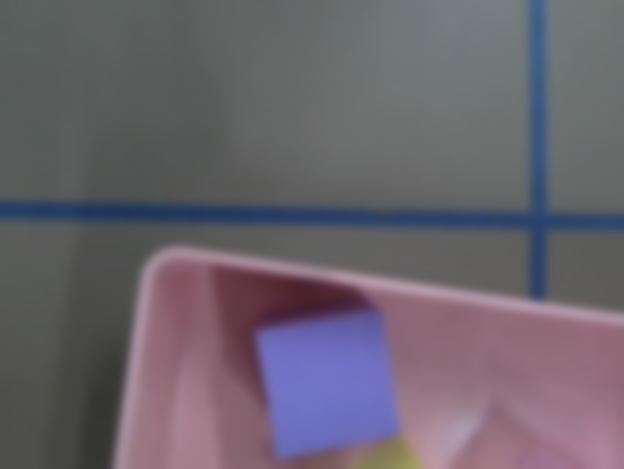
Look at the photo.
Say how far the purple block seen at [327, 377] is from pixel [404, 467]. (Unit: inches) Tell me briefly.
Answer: Approximately 2.9 in.
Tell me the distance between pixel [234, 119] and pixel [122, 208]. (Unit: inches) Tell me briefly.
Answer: I get 3.2 in.
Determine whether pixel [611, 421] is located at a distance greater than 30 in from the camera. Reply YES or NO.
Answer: NO
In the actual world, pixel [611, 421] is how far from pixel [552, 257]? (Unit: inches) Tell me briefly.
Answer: The distance is about 4.2 in.
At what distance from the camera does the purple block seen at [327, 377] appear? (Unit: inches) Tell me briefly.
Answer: About 10.8 in from the camera.
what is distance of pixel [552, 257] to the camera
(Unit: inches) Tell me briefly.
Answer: 13.5 in, roughly.
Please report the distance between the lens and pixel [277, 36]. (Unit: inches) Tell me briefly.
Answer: The camera is 12.9 in from pixel [277, 36].
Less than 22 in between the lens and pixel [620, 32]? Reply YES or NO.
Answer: YES
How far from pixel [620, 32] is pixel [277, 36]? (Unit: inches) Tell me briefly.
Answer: approx 8.3 in
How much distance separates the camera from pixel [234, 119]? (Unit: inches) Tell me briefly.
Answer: Estimated at 12.9 in.
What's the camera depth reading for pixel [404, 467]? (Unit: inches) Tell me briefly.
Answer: About 12.0 in.
